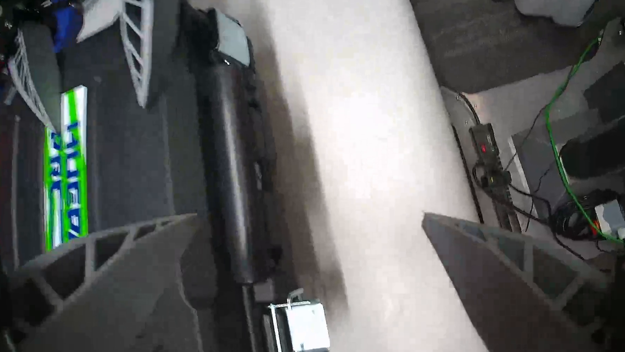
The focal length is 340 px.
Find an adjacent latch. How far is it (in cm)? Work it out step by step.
Pixel: (297, 336)
Endpoints: (266, 332), (326, 323)
Apparent span = sqrt((326 - 266)^2 + (332 - 323)^2) = 61 px
Physical span: about 3.5 cm
Depth = focal length * physical span / apparent span = 340 * 3.5 / 61 = 19.5 cm
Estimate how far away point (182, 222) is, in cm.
10.2
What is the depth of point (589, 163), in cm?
65.3
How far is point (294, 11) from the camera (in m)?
0.31
